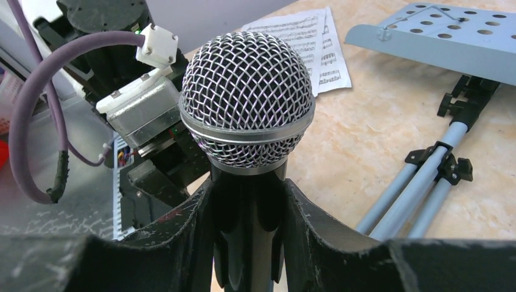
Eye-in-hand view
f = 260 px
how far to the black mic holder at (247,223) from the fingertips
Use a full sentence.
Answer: The gap from the gripper tips to the black mic holder at (247,223) is around 1.2 in.
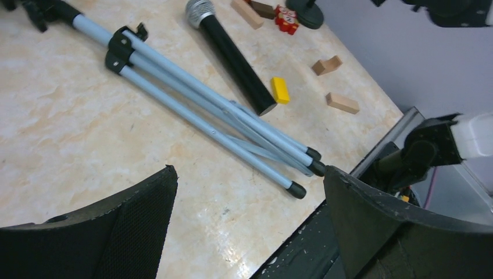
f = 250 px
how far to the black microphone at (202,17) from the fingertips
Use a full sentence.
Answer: The gap from the gripper tips to the black microphone at (202,17) is around 14.0 in.
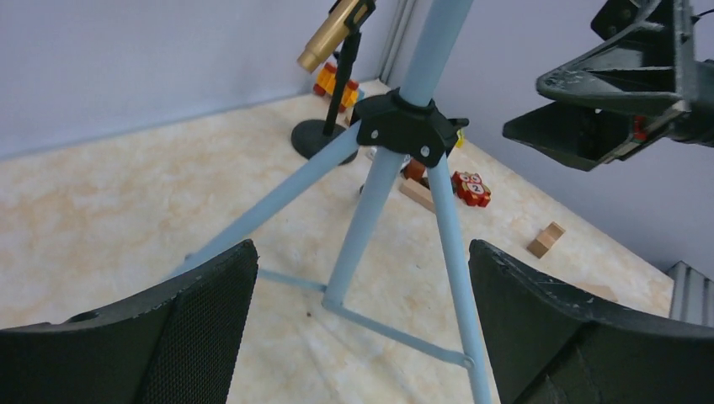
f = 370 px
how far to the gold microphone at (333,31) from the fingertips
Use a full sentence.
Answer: The gap from the gripper tips to the gold microphone at (333,31) is around 15.0 in.
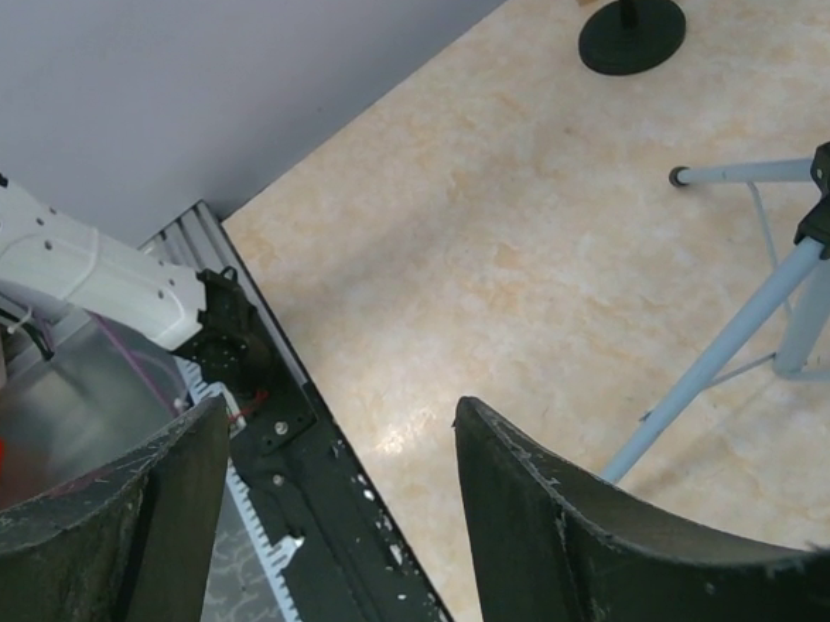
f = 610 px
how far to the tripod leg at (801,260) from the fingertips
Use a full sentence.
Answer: The gap from the gripper tips to the tripod leg at (801,260) is around 10.7 in.
